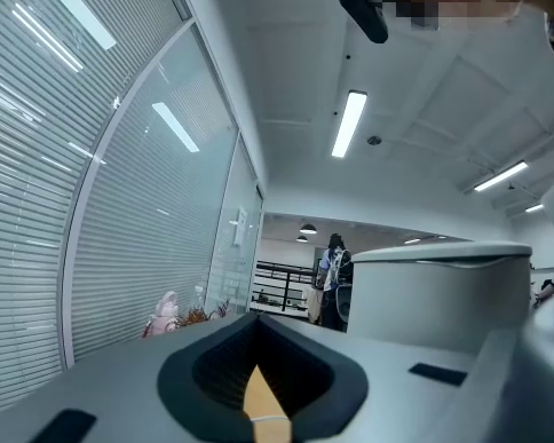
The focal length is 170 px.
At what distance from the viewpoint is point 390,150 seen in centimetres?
327.4

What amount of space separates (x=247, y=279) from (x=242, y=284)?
0.393m

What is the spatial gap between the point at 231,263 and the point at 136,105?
5.616 ft

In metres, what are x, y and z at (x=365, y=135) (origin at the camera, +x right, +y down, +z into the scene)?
(1.731, -1.663, 3.048)

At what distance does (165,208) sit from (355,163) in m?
4.059

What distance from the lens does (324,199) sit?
364.7cm

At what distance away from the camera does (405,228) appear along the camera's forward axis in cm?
344.4

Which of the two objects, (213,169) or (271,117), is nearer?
(213,169)

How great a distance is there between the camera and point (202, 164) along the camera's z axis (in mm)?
1048

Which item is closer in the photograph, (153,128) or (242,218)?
(153,128)

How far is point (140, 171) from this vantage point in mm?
566

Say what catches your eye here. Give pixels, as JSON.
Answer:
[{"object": "kettle", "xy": [441, 293]}]

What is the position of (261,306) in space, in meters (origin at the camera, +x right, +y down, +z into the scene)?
(-0.299, 1.773, 3.346)

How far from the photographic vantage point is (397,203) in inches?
140.44

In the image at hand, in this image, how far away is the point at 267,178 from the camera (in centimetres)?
351.8

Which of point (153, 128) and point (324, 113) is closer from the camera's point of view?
point (153, 128)

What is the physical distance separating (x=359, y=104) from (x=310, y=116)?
136.8cm

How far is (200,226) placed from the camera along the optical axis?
113.2cm
